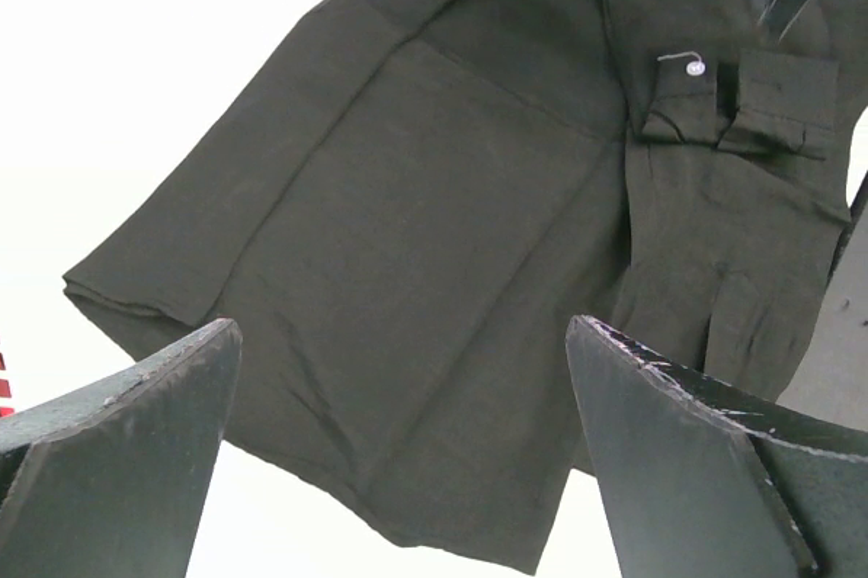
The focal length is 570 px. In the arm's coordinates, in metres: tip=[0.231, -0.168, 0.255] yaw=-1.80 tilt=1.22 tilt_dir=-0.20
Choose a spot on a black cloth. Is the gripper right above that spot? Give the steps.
Black cloth: at (465, 161)
Where the gripper would land: (441, 400)
Offset right in the picture ~ 0.023 m
Offset up in the picture ~ 0.173 m
Picture right, in the arm's axes = (cos(yaw), sin(yaw)) = (cos(-1.80), sin(-1.80)) = (-0.227, -0.974)
Picture up, in the arm's axes = (-sin(yaw), cos(yaw)) = (0.974, -0.227)
Move = offset right * picture right + offset up * picture up = 0.023 * (-0.227, -0.974) + 0.173 * (0.974, -0.227) = (0.163, -0.062) m
Goal = tip + move = (0.231, -0.168) + (0.163, -0.062) = (0.394, -0.230) m
Distance to move = sqrt(0.163**2 + (-0.062)**2) = 0.174 m
Lined up (within 0.02 m)? 0.174 >= 0.02, so no
